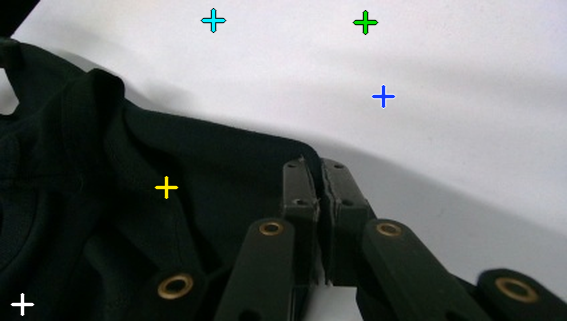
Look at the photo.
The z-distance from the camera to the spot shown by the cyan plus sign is 23.6 cm.
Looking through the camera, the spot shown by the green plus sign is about 17.2 cm away.
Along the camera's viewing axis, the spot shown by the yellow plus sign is 14.7 cm out.
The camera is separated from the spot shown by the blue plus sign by 14.8 cm.
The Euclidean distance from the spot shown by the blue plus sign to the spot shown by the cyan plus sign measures 16.1 cm.
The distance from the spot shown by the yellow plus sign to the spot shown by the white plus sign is 8.4 cm.
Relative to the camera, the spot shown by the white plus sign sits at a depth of 13.6 cm.
